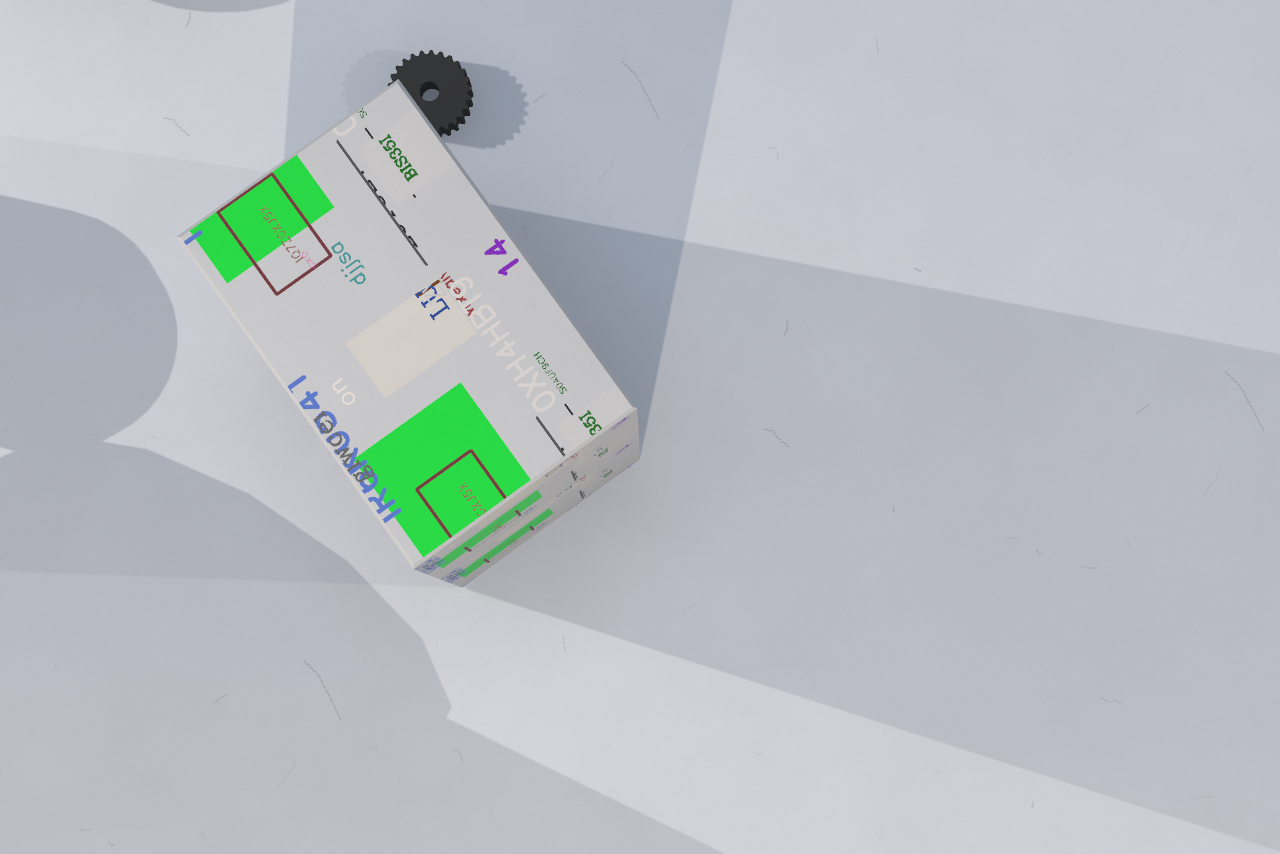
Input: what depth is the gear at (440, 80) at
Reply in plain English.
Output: That's 30.4 in.
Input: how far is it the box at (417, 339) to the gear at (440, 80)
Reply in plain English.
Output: 6.8 in
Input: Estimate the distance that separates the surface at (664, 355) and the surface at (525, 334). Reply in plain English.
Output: approx 6.4 in
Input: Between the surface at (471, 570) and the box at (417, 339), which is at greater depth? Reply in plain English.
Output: My answer is the surface at (471, 570).
